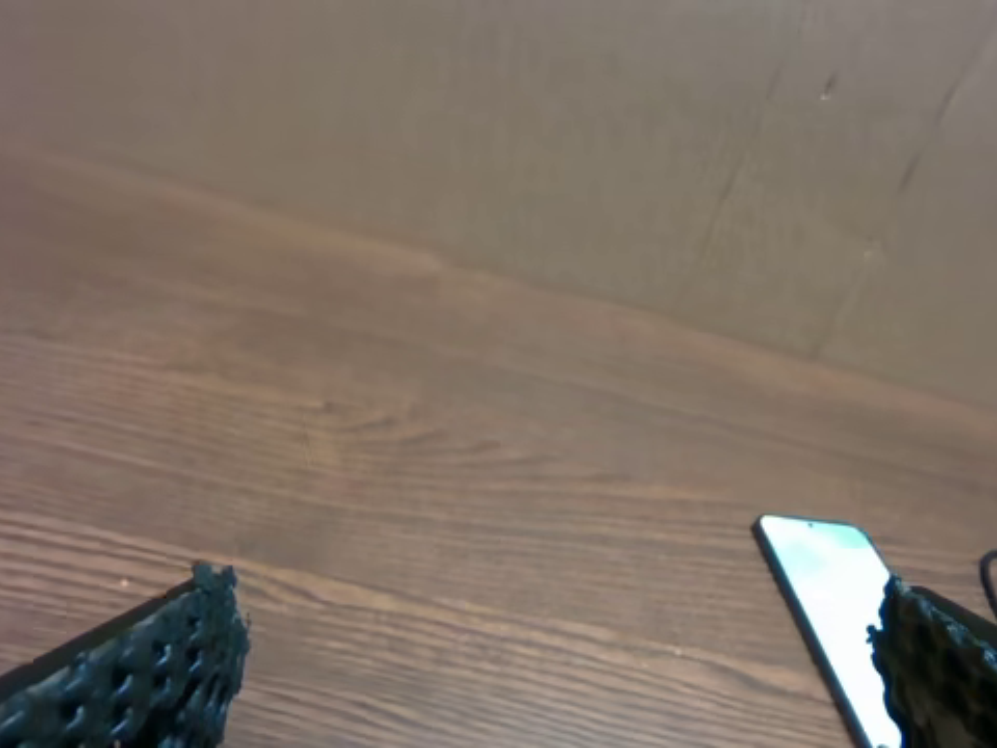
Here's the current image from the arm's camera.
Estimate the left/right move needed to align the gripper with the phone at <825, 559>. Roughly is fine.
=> Right 0.15 meters.
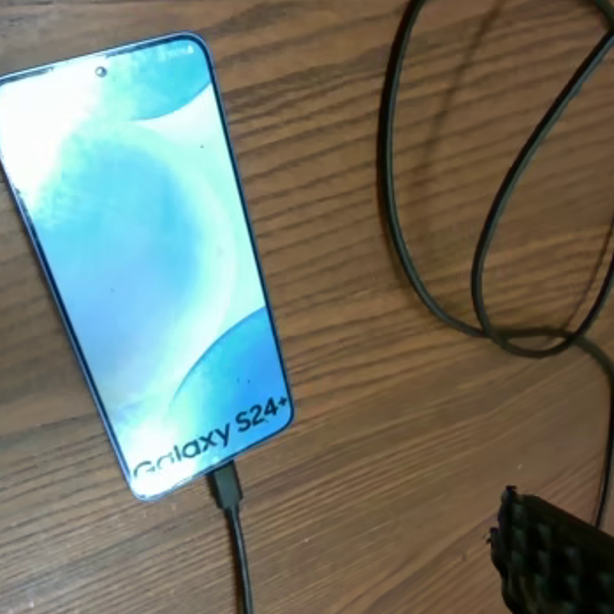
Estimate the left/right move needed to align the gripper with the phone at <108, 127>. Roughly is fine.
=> Left 0.04 meters.
